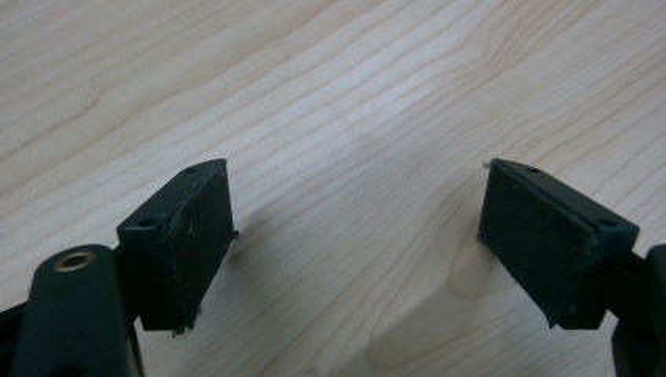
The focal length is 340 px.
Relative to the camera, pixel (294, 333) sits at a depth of 3.8 inches.
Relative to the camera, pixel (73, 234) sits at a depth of 4.3 inches.
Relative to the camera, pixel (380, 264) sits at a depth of 4.0 inches.
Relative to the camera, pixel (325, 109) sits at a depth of 4.8 inches.
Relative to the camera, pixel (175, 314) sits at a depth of 2.7 inches.
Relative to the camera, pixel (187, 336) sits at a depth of 3.8 inches.
